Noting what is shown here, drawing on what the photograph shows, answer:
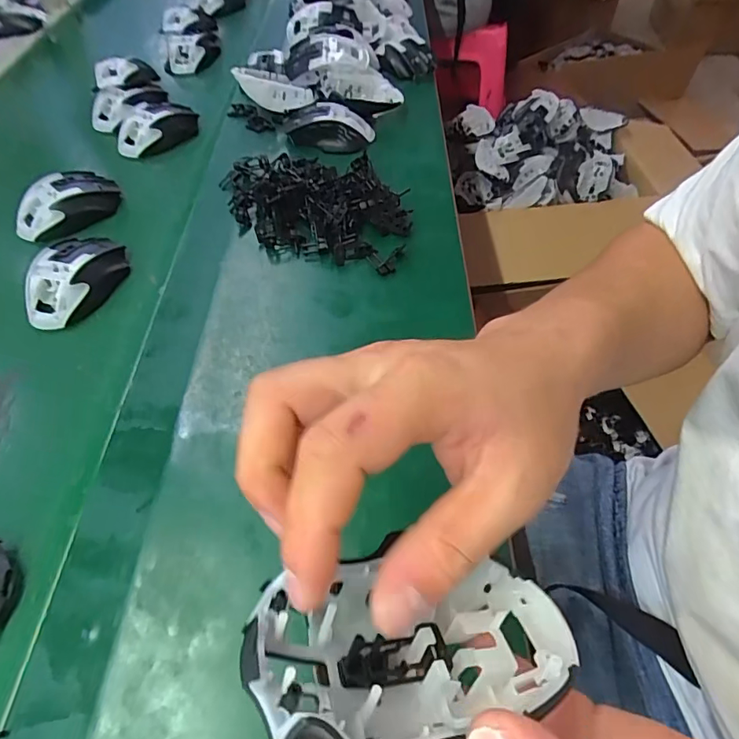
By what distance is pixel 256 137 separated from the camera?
62.5 centimetres

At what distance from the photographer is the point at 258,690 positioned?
144 millimetres

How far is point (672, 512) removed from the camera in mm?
329

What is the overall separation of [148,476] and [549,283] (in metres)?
0.815

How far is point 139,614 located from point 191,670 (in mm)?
48

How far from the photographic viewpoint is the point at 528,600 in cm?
19.8

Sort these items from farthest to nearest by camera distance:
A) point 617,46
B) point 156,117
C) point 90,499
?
point 617,46, point 156,117, point 90,499

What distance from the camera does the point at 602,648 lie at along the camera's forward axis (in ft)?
1.177

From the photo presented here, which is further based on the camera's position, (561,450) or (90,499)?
(90,499)

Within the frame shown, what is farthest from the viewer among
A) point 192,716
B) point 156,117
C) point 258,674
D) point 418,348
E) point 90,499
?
point 156,117

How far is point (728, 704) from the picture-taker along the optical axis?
0.876 ft

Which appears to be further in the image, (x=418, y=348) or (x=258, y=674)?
(x=418, y=348)

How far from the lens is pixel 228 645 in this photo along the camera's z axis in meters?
0.297

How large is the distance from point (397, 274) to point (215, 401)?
21.6cm

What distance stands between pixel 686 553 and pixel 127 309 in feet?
1.605

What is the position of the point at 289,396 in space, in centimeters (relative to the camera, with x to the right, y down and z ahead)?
(-2.8, 0.9, 17.0)

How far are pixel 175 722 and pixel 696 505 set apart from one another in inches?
13.41

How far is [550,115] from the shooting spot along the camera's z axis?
100.2 centimetres

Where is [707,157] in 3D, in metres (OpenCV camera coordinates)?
(0.927, -0.580, 1.336)

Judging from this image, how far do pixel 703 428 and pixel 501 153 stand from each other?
0.857m

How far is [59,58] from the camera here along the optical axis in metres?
0.914

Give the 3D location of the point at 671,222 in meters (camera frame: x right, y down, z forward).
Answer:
(0.204, -0.099, 0.329)

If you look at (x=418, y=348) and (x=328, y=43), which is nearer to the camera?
(x=418, y=348)
